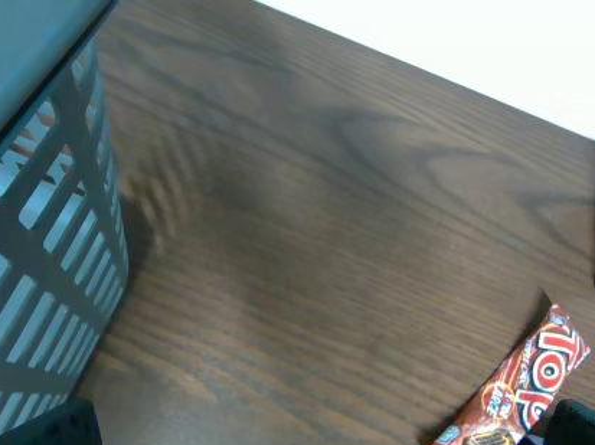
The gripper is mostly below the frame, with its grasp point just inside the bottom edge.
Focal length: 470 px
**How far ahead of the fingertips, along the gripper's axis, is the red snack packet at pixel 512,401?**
0.195 meters from the fingertips.

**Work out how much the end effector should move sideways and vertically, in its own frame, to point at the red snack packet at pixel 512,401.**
Go 0.142 meters to the right and 0.175 meters down.

